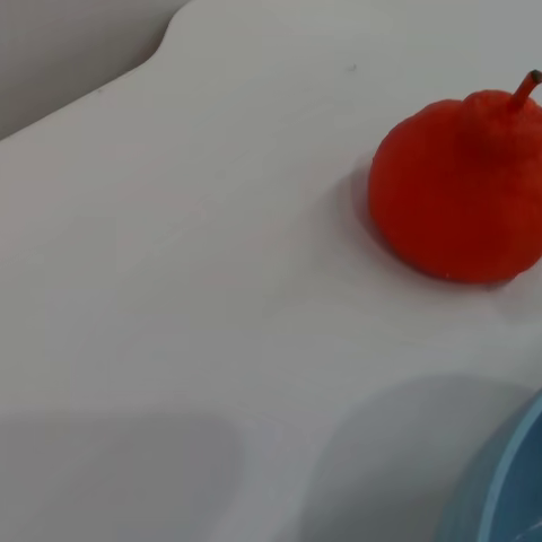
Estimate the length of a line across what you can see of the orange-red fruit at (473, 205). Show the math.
Real span ≈ 8.0 cm
Edge pixels: (443, 100), (496, 282)
Span in pixels = √((496 − 443)² + (282 − 100)²) = 190 px
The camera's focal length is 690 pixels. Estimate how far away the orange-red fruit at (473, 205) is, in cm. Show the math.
Depth = focal length × real span ÷ span in pixels = 690 × 8.0 ÷ 190 = 29.1 cm
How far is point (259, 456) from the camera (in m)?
0.249
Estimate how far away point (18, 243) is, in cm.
29.2
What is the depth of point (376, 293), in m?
0.296
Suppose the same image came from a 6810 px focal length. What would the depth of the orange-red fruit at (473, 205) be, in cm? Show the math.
Depth = focal length × real span ÷ span in pixels = 6810 × 8.0 ÷ 190 = 286.7 cm
